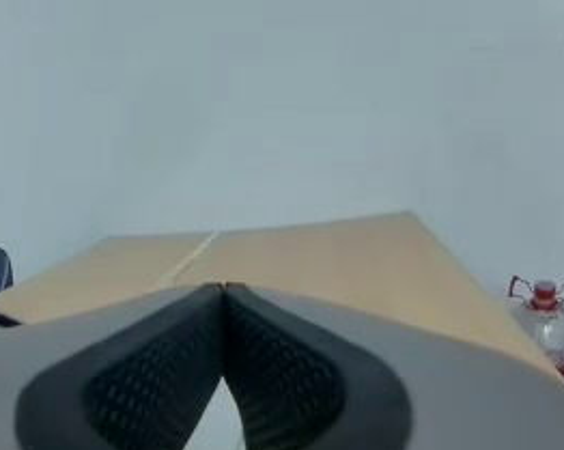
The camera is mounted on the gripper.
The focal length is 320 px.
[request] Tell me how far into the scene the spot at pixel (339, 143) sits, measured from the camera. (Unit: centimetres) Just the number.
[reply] 90.1
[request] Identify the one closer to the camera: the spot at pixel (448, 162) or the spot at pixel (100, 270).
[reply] spot at pixel (100, 270)
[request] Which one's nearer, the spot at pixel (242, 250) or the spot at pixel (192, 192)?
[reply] spot at pixel (242, 250)
